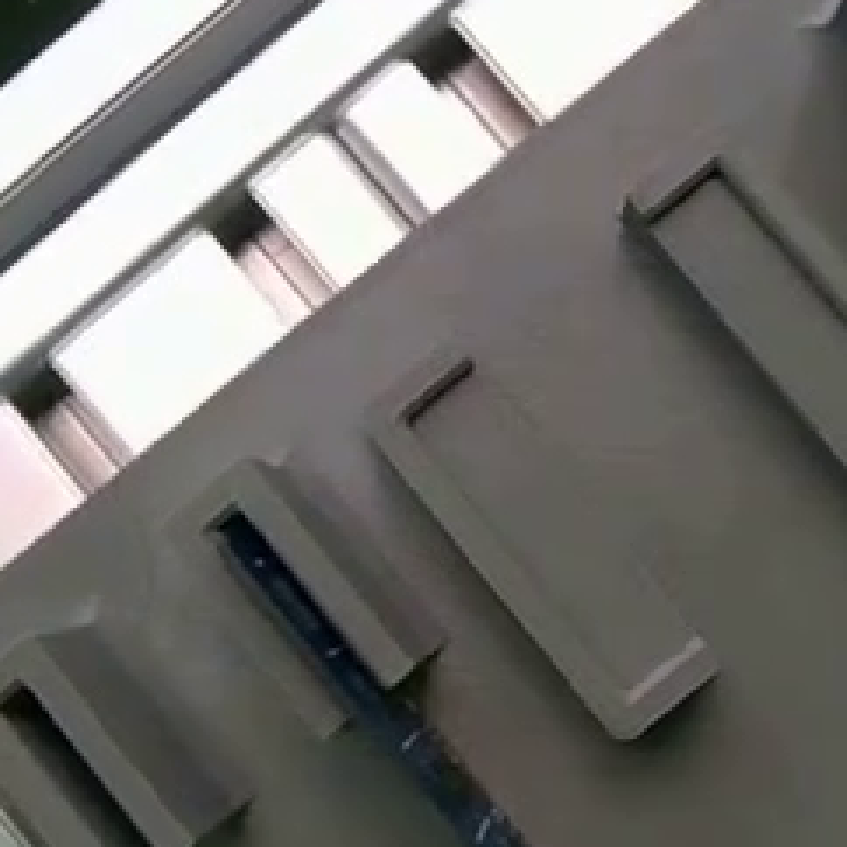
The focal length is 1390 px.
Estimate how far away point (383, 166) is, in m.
0.21
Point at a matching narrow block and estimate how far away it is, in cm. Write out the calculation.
Position in the image: (484, 470)
Endpoints: (411, 375), (679, 702)
Size in the image = √((679 − 411)² + (702 − 375)²) = 423 px
Actual size ≈ 5.7 cm
Depth = focal length × actual size ÷ size in the image = 1390 × 5.7 ÷ 423 = 18.7 cm
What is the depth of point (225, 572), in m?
0.18
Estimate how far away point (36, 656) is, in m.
0.18
